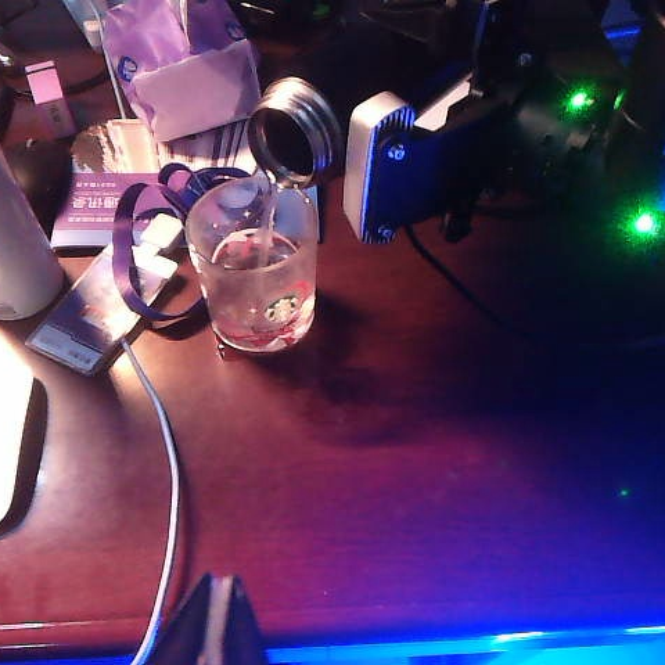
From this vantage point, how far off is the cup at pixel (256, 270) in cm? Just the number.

34.9

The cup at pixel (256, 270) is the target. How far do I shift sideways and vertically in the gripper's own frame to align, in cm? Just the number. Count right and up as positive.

-0.6, -5.9

